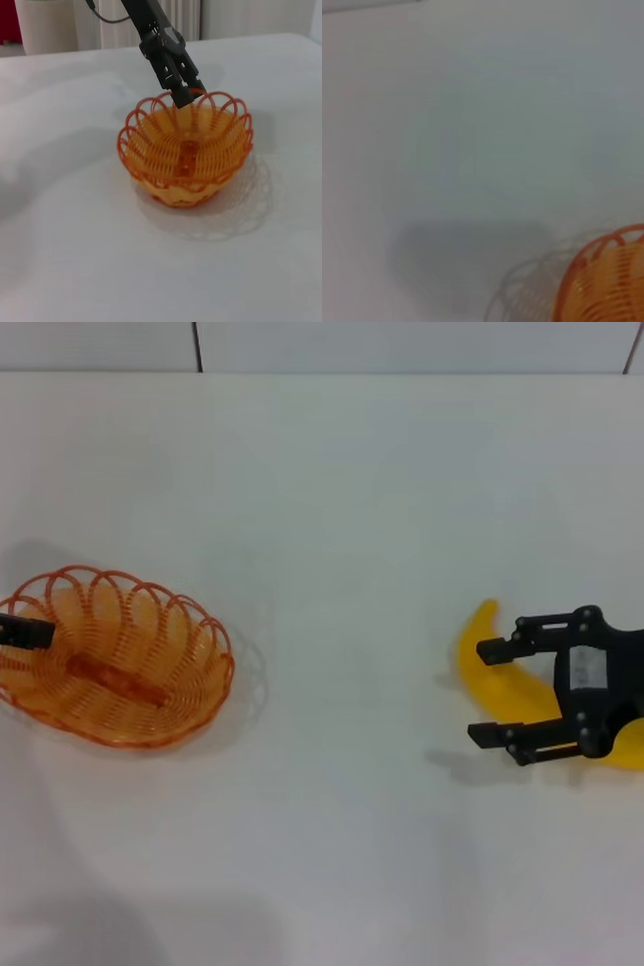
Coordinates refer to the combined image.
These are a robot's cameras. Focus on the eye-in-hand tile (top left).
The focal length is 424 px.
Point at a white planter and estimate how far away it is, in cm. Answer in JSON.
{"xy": [46, 18], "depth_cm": 189.3}
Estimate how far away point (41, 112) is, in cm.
52.9
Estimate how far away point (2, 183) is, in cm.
40.2
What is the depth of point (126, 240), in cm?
33.2
